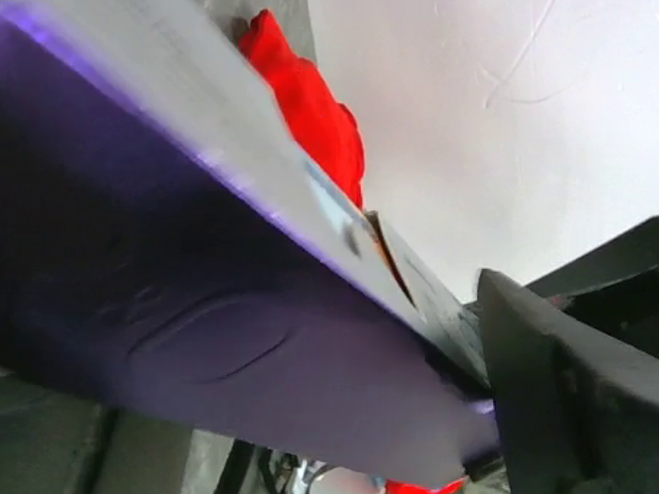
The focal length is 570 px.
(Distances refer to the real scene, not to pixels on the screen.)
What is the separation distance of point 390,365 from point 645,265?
0.163 m

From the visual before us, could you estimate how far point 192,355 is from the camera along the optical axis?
8.4cm

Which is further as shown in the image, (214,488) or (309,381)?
(214,488)

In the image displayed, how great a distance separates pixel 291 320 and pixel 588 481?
0.049 metres

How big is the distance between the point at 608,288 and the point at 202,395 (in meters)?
0.188

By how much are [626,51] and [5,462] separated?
0.682 metres

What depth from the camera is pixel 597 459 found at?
0.255 ft

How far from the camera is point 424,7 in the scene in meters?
0.601

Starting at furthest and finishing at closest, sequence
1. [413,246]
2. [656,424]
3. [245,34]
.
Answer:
[413,246]
[245,34]
[656,424]

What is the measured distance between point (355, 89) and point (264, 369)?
611 millimetres

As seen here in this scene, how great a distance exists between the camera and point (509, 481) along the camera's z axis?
0.398 feet

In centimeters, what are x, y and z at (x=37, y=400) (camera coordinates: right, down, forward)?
(-3.6, 1.9, 7.3)

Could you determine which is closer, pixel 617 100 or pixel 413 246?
pixel 617 100

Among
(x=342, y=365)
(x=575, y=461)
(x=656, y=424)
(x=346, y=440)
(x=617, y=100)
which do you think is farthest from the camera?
(x=617, y=100)

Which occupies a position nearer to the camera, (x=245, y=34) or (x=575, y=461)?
(x=575, y=461)

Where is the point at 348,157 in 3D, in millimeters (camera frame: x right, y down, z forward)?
(16, -76, 478)

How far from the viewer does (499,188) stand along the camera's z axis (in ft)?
2.364

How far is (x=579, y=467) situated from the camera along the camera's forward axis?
84mm

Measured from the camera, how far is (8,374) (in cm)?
6.6

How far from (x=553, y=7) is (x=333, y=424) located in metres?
0.593

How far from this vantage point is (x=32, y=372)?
68 mm

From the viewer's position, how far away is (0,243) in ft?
0.174

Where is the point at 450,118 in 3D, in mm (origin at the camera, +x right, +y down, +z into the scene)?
(145, -155, 674)
